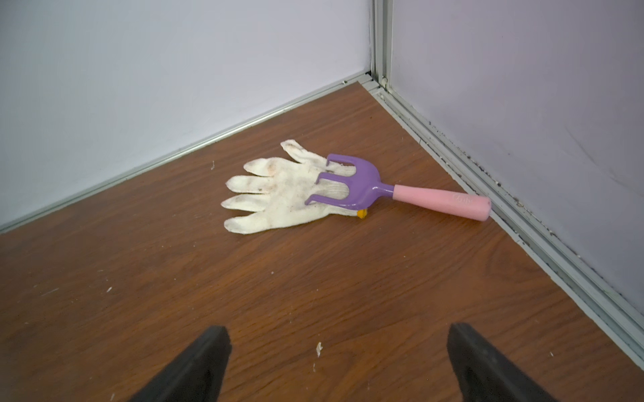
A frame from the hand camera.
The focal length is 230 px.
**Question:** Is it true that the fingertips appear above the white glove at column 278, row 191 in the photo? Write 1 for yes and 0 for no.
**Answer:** 0

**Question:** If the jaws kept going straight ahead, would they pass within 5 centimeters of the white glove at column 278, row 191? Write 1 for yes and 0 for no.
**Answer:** 0

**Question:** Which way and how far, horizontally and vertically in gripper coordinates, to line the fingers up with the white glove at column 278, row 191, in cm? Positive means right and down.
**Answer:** (-7.3, 4.3)

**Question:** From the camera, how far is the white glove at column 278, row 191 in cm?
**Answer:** 31.9

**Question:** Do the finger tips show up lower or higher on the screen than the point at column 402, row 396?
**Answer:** higher

